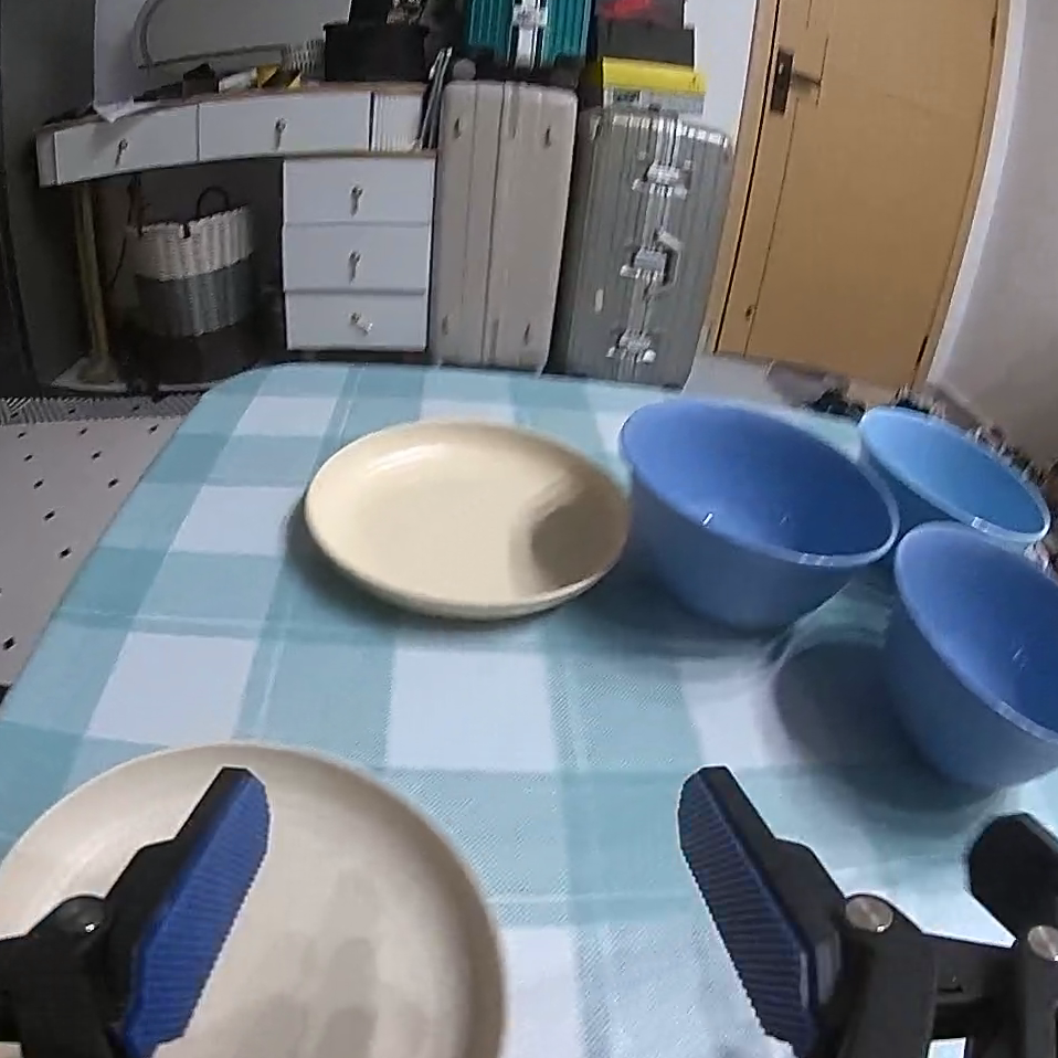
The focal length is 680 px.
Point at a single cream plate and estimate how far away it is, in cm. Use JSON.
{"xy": [464, 515], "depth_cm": 43.2}
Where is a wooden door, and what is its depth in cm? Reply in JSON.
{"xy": [867, 106], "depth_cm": 139.4}
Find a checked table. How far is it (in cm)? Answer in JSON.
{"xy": [469, 713], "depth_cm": 31.3}
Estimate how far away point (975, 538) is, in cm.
32.2
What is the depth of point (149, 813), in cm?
23.4
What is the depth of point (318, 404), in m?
0.540
